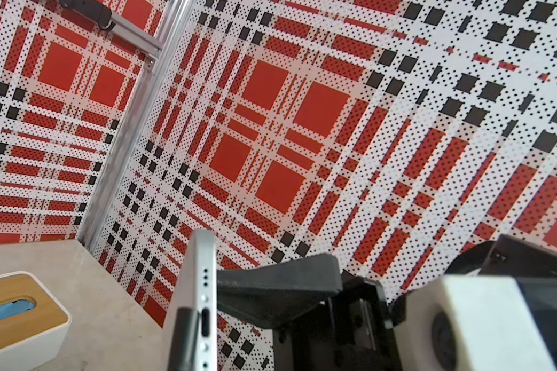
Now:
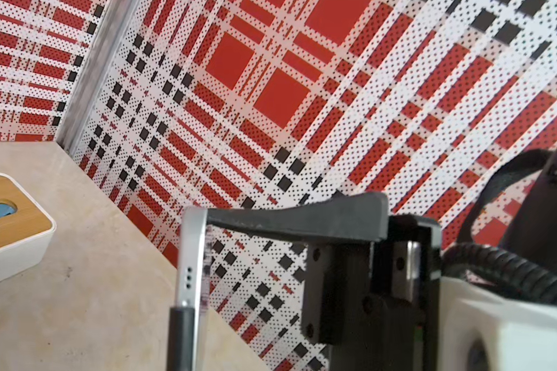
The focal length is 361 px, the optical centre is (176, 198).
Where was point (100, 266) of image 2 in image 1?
[115, 359]
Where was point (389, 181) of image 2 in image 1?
[393, 258]
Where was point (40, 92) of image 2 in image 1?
[63, 196]
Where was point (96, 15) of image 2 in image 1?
[113, 127]
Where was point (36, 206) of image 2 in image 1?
[54, 301]
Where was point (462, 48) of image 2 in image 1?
[437, 131]
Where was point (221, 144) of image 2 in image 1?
[229, 232]
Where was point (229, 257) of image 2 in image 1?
[247, 345]
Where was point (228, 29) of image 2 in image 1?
[226, 131]
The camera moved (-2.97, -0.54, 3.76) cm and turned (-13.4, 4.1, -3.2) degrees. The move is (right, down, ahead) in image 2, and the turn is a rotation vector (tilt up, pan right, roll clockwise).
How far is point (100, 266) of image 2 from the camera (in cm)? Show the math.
Same point in image 1: (115, 359)
Lens distortion: small, but non-square pixels can throw off triangulation
Estimated depth ≈ 57.6 cm
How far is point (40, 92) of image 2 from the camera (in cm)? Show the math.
Same point in image 1: (63, 196)
Lens distortion: small, but non-square pixels can throw off triangulation
Estimated depth ≈ 73.7 cm
